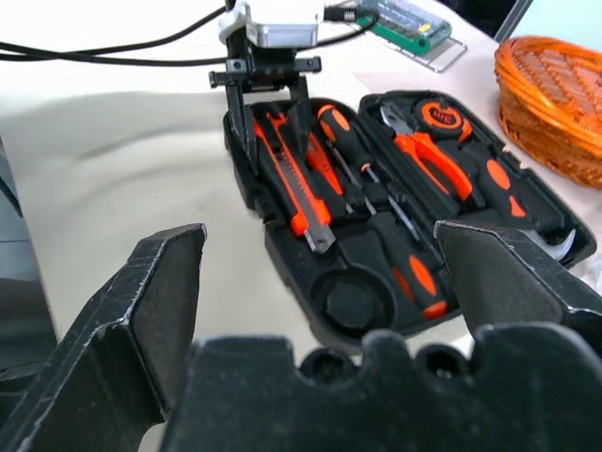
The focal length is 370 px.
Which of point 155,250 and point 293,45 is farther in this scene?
point 293,45

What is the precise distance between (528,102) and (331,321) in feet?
1.01

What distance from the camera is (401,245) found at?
0.920 ft

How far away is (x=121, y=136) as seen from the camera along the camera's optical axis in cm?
32.4

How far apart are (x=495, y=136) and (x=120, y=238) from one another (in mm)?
367

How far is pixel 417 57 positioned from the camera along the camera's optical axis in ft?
1.81

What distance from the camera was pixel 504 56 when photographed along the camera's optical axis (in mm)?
418

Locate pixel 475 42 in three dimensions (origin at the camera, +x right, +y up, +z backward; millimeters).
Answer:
(315, 319, -648)

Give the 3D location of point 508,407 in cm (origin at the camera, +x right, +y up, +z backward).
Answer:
(2.4, -2.1, -4.1)

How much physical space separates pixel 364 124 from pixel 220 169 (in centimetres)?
14.6

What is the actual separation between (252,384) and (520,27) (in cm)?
97.3

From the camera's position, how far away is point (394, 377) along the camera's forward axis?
0.148ft

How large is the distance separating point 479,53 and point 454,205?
0.45 meters

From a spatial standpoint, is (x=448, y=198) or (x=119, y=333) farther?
(x=448, y=198)

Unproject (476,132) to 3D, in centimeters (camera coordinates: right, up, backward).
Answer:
(18.9, 9.7, -38.8)

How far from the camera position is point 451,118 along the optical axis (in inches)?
15.49

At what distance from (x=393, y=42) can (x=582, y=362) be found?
0.60m

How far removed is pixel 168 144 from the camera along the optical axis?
1.080ft

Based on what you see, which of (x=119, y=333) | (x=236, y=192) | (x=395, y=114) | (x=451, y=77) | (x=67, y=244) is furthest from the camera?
(x=451, y=77)

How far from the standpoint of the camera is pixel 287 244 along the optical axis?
0.869ft

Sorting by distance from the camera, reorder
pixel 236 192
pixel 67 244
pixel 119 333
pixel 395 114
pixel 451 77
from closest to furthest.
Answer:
pixel 119 333
pixel 67 244
pixel 236 192
pixel 395 114
pixel 451 77

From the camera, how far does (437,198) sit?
31.7 cm

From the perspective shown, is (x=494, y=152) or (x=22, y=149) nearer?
(x=22, y=149)
